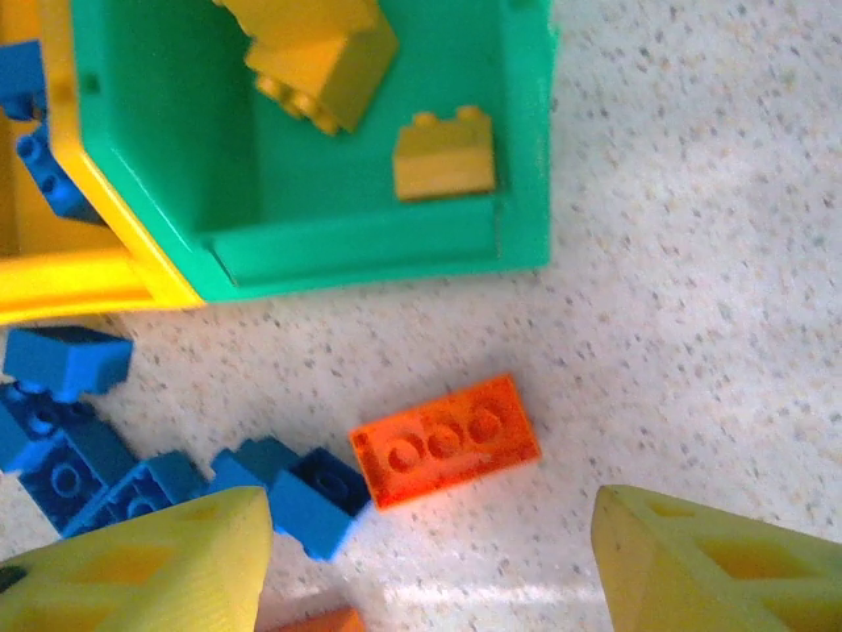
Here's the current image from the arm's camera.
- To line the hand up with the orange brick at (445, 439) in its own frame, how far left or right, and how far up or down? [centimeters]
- It's 0.6 cm right and 5.0 cm down.
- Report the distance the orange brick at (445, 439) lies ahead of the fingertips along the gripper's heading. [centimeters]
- Roughly 8.2 cm ahead of the tips.
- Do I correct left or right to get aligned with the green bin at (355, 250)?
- Looks like left.
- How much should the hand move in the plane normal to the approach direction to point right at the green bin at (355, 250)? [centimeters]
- Move 2.3 cm left and 2.0 cm up.
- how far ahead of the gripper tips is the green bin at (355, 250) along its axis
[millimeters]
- 87 mm ahead.
